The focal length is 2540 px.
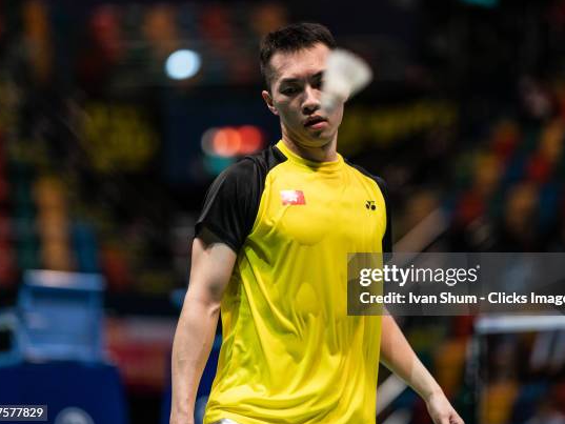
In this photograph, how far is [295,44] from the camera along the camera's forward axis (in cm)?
725

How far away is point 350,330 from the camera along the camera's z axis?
7.32 meters

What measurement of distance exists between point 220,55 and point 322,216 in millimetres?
33472

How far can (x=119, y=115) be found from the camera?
41226 millimetres

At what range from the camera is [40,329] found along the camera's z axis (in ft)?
52.1

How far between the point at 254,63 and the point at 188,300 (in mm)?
32825

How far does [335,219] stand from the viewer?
23.8 ft

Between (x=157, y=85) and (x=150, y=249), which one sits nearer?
(x=150, y=249)

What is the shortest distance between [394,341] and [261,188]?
2.79 ft

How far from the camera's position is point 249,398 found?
7129 millimetres

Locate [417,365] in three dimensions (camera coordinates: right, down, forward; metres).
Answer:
(0.42, 0.47, 7.85)

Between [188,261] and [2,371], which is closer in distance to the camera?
[2,371]

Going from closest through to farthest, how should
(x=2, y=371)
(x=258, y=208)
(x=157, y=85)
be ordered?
1. (x=258, y=208)
2. (x=2, y=371)
3. (x=157, y=85)

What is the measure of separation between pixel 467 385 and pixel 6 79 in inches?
693

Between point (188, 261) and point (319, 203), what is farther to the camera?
point (188, 261)

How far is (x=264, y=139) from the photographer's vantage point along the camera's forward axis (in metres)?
42.3

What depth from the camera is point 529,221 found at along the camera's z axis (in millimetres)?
25009

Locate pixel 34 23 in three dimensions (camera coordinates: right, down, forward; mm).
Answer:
(-3090, -2343, 31618)

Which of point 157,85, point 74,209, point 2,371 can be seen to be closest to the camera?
point 2,371

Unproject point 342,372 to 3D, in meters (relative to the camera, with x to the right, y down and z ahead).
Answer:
(0.17, 0.46, 7.27)

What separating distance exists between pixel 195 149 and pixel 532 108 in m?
13.1

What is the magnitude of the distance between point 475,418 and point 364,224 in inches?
201

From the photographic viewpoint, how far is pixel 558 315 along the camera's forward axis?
13035 mm
